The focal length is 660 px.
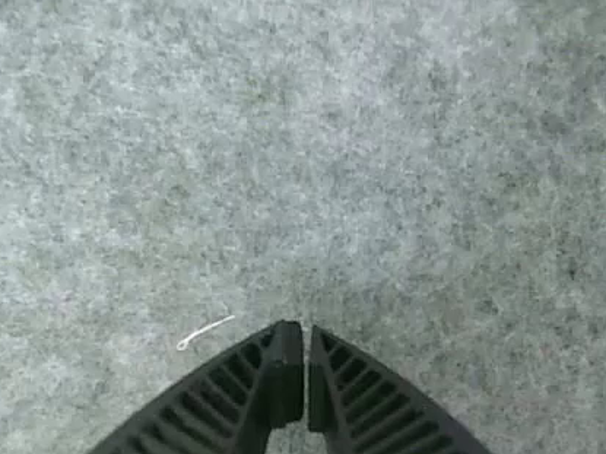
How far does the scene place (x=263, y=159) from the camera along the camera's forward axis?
139 millimetres

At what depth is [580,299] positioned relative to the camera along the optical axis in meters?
0.136

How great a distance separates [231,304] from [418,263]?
1.56 inches

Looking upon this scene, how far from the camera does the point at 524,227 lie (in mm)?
138

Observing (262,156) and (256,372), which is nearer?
(256,372)

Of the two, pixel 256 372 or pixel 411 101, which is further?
pixel 411 101

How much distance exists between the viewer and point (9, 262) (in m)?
0.137

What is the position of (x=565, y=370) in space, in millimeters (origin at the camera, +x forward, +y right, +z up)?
(135, 55, -30)

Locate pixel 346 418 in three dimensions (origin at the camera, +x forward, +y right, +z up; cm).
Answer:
(10.0, 0.7, -2.9)

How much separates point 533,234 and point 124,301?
3.39 inches

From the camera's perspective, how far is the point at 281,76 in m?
0.140

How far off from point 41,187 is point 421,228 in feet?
0.258

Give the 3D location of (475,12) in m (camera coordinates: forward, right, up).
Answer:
(0.141, 0.038, 0.047)

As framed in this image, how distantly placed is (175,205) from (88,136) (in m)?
0.023

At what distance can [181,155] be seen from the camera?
0.139m

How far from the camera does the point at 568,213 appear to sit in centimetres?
13.8

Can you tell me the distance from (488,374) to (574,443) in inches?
0.89

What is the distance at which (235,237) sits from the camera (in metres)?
0.137

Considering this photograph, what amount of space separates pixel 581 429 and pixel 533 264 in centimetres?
3.5

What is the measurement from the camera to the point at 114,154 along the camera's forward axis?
13.9 cm
